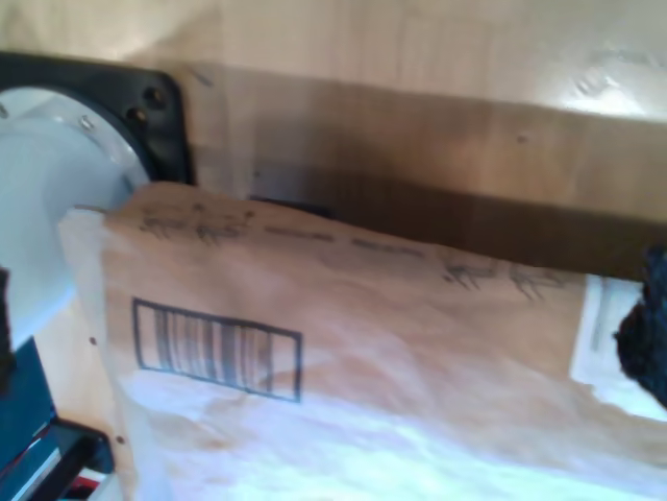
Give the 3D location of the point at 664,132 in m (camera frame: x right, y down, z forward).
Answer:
(0.135, -0.050, 0.259)

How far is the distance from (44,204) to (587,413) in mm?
244

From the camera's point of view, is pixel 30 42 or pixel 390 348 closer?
pixel 390 348

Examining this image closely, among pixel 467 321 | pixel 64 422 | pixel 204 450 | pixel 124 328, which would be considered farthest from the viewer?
pixel 64 422

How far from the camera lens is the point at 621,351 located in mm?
206

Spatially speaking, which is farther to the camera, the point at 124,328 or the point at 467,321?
the point at 124,328

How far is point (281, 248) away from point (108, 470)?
1.228 feet

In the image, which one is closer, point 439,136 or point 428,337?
point 428,337

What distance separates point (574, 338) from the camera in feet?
0.686

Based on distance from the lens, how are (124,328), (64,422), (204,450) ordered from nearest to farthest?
(124,328) → (204,450) → (64,422)

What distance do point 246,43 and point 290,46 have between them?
22 millimetres

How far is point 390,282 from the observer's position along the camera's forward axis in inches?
8.83

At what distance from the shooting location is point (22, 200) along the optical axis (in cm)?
28.5

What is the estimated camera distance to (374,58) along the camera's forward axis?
0.282 metres

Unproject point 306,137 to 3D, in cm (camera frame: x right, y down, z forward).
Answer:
(-1.2, -5.8, 31.3)

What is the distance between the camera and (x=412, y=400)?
23.7 centimetres

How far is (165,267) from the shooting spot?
0.812ft

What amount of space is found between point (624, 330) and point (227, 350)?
5.68 inches

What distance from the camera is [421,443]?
251 millimetres

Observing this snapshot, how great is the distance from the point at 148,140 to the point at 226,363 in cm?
14.3

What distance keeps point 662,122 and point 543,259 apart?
0.079 meters

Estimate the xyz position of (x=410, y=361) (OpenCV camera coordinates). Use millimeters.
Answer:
(29, 39, 229)

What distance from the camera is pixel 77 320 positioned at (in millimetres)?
443
